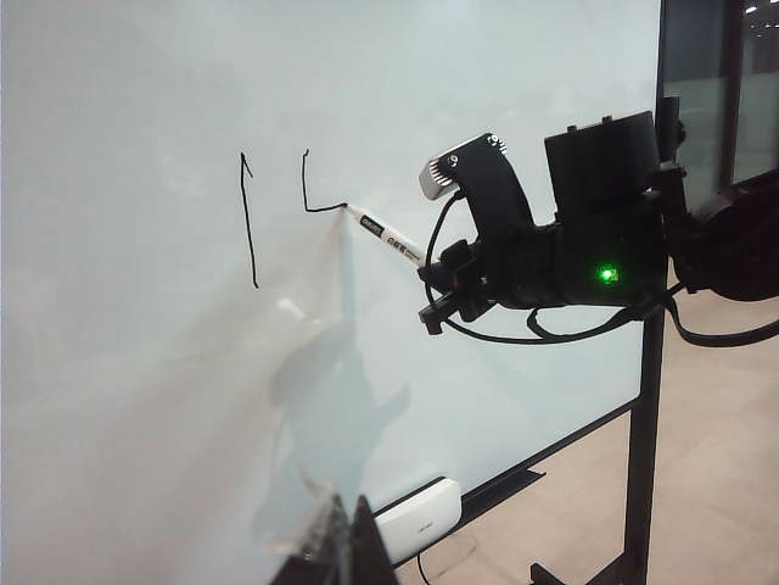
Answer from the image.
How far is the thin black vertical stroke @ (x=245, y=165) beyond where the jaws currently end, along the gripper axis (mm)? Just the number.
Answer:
405
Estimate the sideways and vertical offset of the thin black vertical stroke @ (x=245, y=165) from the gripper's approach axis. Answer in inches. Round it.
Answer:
left by 5 and down by 2
